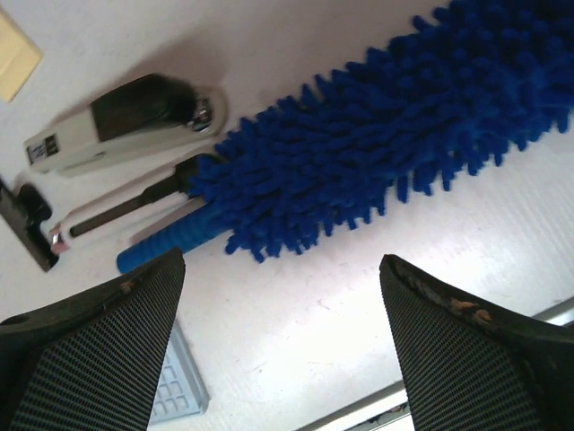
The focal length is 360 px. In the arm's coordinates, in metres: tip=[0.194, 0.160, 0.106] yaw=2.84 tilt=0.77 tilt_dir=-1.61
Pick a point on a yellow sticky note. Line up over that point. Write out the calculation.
Yellow sticky note: pixel (21, 56)
Spot straight below the gripper: (312, 232)
Error right in the picture: about -0.243 m
Error up in the picture: about 0.125 m
Picture right, in the arm's axes = (cos(yaw), sin(yaw)) = (cos(2.84), sin(2.84)) = (-0.955, 0.297)
Picture up, in the arm's axes = (-sin(yaw), cos(yaw)) = (-0.297, -0.955)
Move = error right * picture right + error up * picture up = -0.243 * (-0.955, 0.297) + 0.125 * (-0.297, -0.955) = (0.195, -0.192) m
New position = tip + move = (0.194, 0.160) + (0.195, -0.192) = (0.389, -0.032) m
Length of the move = sqrt(0.195^2 + (-0.192)^2) = 0.274 m
Lined up to begin with (within 0.02 m)? 0.274 >= 0.02, so no
